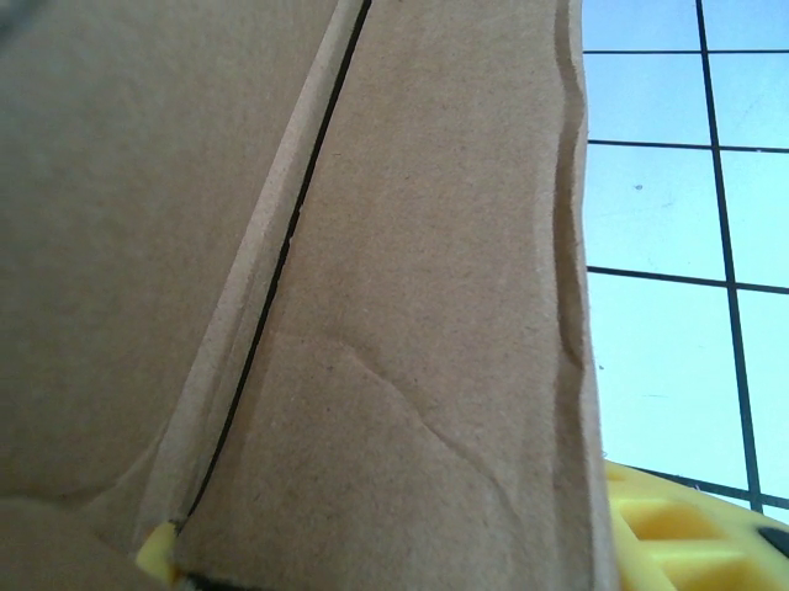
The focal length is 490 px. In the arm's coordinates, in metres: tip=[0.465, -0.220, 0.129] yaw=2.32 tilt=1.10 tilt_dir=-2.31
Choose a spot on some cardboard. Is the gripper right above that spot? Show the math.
Cardboard: at (407, 308)
Going straight down, the gripper lands at: (399, 475)
Gap right in the image ≈ 0.009 m
Gap up in the image ≈ 0.011 m
Image right, in the arm's axes = (cos(yaw), sin(yaw)) = (cos(2.32), sin(2.32)) = (-0.681, 0.732)
Image up, in the arm's axes = (-sin(yaw), cos(yaw)) = (-0.732, -0.681)
Move = gap right × image right + gap up × image up = 0.009 × (-0.681, 0.732) + 0.011 × (-0.732, -0.681) = (-0.014, -0.001) m
Target = tip + move = (0.465, -0.220) + (-0.014, -0.001) = (0.451, -0.221) m
Length of the move = √((-0.014)² + (-0.001)²) = 0.014 m
Lined up (within 0.02 m)? 0.014 < 0.02, so yes
